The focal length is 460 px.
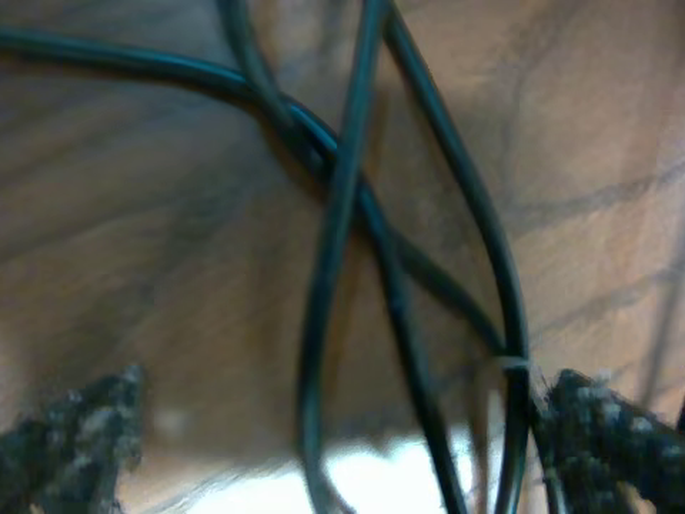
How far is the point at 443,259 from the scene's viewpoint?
0.105 m

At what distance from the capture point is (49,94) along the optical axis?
93 millimetres

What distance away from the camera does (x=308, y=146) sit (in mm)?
99

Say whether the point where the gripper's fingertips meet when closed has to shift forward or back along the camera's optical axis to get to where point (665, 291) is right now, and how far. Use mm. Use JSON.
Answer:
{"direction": "forward", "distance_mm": 18}

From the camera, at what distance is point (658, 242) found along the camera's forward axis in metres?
0.111

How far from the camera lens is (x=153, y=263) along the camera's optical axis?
0.098 meters

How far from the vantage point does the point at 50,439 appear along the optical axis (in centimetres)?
6.2

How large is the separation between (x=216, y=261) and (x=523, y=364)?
0.074 m

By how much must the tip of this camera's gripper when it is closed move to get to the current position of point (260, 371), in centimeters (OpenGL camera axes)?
(-1.6, 0.9, -0.7)

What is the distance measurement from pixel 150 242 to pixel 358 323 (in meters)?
0.048

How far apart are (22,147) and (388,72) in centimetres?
7.9

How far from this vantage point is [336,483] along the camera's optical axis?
106 millimetres

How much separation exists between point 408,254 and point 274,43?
5.4cm

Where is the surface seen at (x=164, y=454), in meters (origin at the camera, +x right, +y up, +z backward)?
(-0.039, -0.044, -0.101)

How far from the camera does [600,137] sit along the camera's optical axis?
0.353 feet

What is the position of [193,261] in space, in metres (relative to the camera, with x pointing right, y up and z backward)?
(-0.032, -0.001, -0.099)

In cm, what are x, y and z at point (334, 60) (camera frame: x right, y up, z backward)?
(-0.2, 4.2, -9.9)

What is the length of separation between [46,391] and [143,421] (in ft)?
0.099

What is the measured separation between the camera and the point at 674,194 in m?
0.111

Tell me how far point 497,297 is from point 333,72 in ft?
0.205

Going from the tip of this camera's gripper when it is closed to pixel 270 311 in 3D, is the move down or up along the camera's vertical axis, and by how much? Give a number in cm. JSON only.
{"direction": "up", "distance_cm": 2.2}

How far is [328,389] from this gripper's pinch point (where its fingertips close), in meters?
0.011
